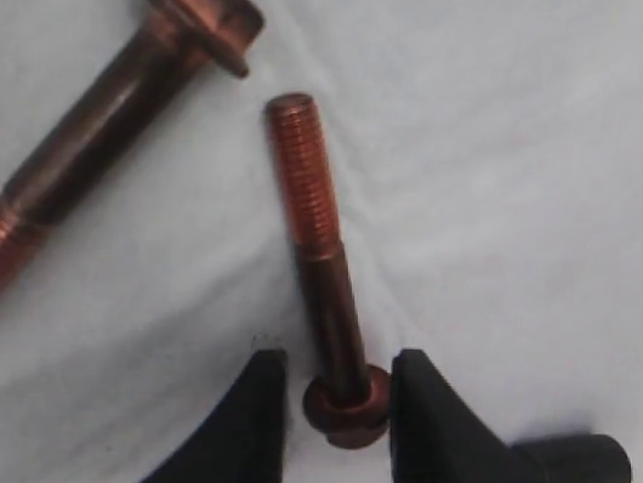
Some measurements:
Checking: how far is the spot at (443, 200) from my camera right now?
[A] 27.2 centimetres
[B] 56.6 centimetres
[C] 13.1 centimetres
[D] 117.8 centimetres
[C]
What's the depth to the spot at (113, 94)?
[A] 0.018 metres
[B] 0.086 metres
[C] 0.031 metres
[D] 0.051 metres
[B]
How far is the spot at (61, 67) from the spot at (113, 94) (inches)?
0.5 inches
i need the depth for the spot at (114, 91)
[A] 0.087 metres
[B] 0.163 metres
[A]
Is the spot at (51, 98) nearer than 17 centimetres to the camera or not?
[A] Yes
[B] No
[A]
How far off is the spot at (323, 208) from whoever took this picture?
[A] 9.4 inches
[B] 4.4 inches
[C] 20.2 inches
[B]
